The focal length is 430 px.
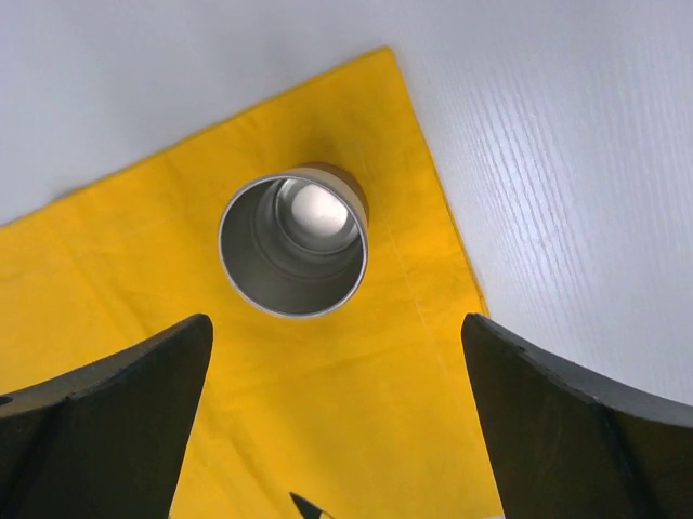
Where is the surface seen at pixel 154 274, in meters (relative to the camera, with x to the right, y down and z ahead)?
(-0.147, 0.008, 0.323)

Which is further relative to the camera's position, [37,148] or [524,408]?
[37,148]

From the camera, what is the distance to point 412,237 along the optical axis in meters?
0.288

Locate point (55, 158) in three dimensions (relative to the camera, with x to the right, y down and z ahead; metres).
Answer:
(-0.208, -0.075, 0.300)

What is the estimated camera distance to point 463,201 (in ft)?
0.906

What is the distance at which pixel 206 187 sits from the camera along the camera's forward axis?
29.3 centimetres

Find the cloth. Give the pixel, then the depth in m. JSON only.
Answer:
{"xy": [217, 422], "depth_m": 0.367}

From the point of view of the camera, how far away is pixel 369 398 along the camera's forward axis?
338 millimetres

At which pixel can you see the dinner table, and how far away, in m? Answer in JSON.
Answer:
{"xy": [563, 162], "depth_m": 0.260}

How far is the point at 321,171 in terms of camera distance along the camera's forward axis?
0.231 metres

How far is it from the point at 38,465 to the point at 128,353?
42 millimetres

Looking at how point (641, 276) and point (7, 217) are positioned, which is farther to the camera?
point (7, 217)

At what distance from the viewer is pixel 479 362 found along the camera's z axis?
133 millimetres

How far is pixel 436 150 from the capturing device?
0.876ft

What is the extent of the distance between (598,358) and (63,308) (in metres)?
0.418

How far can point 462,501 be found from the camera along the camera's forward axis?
36.6 centimetres

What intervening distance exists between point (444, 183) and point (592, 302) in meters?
0.133

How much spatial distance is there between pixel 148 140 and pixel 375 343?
0.215m

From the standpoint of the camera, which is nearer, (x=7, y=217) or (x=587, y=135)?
(x=587, y=135)

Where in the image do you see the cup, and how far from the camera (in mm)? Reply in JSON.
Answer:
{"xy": [291, 244], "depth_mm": 301}
